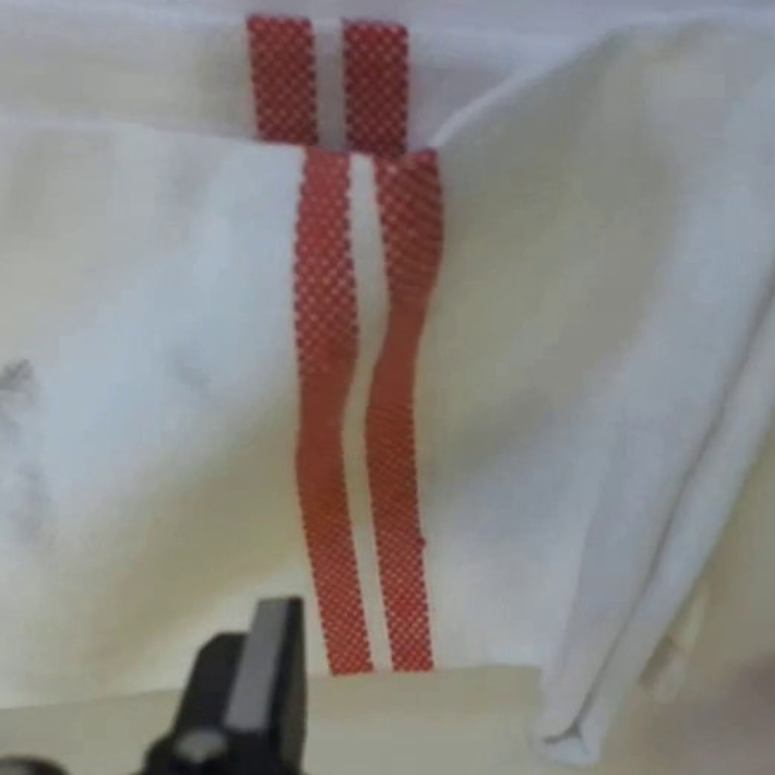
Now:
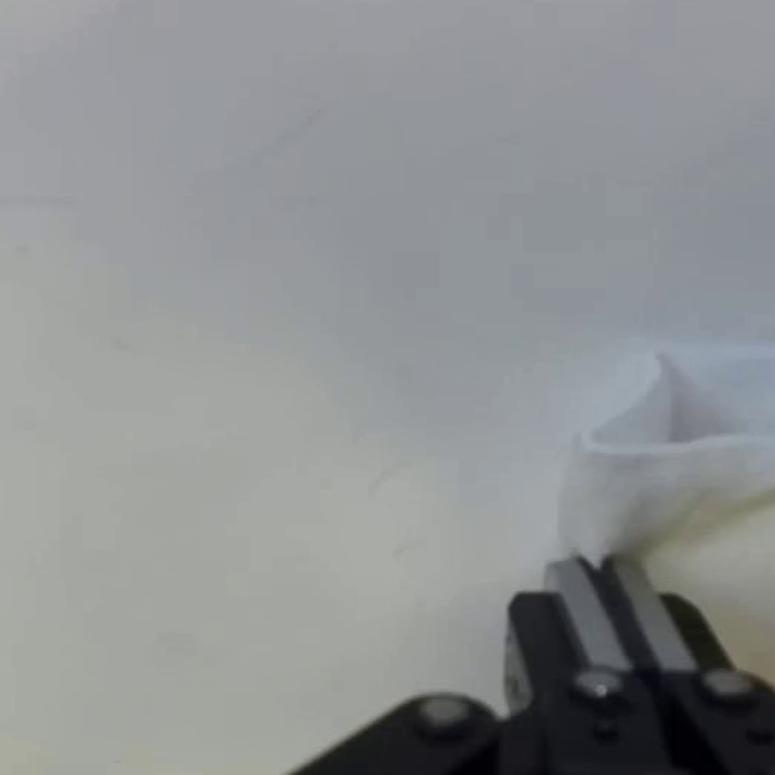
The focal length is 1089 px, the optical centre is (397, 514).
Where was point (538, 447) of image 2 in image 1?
out of view
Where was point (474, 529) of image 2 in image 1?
out of view
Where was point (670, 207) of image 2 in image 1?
out of view
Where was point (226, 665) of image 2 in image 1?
out of view
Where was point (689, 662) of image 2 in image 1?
on the gripper
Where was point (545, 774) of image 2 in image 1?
on the gripper
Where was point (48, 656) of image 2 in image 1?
out of view
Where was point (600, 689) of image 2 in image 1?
on the gripper
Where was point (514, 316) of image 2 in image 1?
out of view
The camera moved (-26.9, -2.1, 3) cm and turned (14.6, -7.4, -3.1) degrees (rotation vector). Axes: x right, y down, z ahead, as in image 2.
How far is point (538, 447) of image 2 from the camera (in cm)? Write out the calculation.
In image 1: out of view, so can't triangulate
Depth by eye ≈ 19.5 cm
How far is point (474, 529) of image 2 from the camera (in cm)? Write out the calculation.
In image 1: out of view, so can't triangulate
Depth by eye ≈ 20.5 cm
